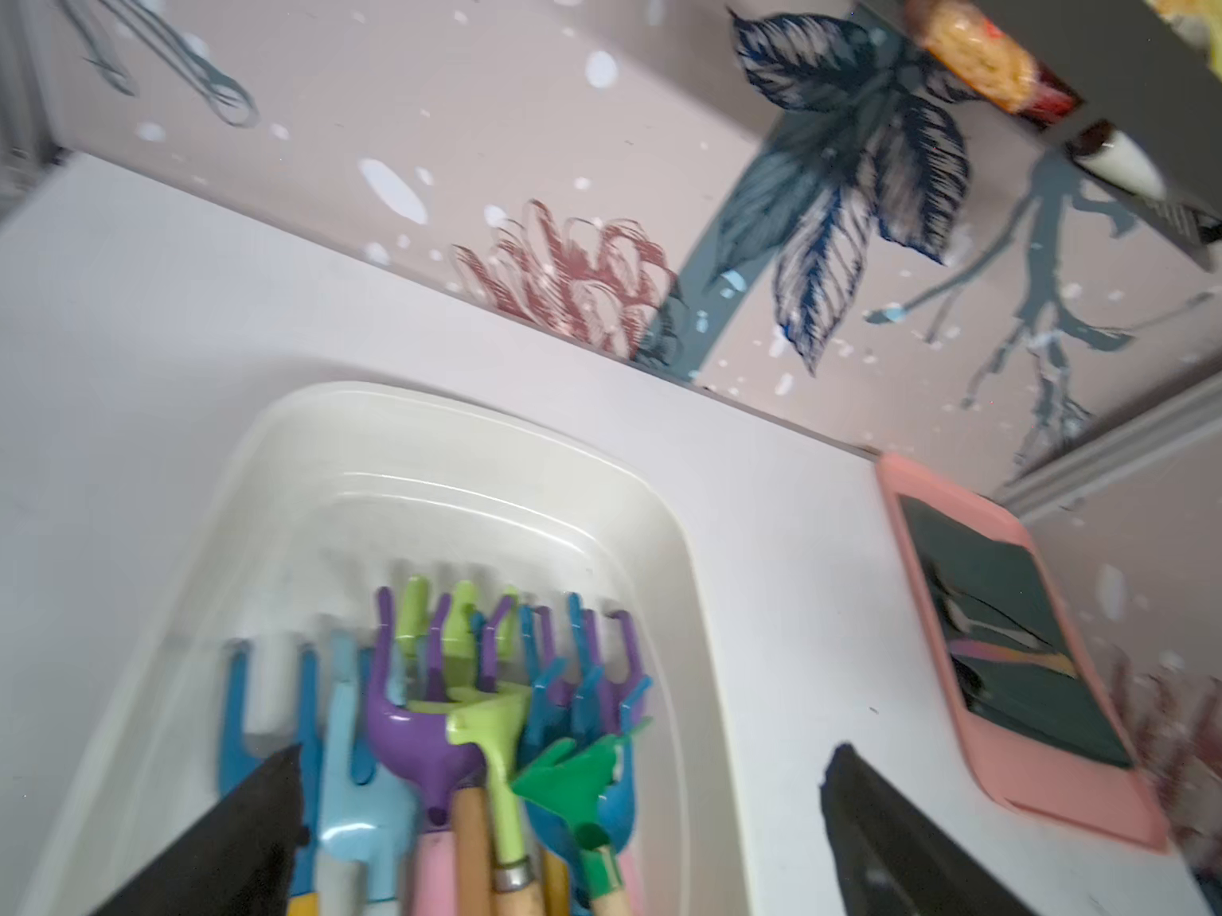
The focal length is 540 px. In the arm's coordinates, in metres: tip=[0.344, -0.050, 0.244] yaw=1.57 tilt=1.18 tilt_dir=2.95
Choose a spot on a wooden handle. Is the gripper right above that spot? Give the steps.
Wooden handle: pixel (470, 804)
Where the gripper would land: (366, 863)
Offset right in the picture ≈ 0.045 m
Offset up in the picture ≈ 0.025 m
Picture right, in the arm's axes = (cos(yaw), sin(yaw)) = (cos(1.57), sin(1.57)) = (0.001, 1.000)
Picture up, in the arm's axes = (-sin(yaw), cos(yaw)) = (-1.000, 0.001)
Move = offset right · picture right + offset up · picture up = 0.045 · (0.001, 1.000) + 0.025 · (-1.000, 0.001) = (-0.025, 0.045) m
New position = tip + move = (0.344, -0.050) + (-0.025, 0.045) = (0.319, -0.005) m
Distance to move = √((-0.025)² + 0.045²) = 0.051 m
Lined up (within 0.02 m)? 0.051 ≥ 0.02, so no
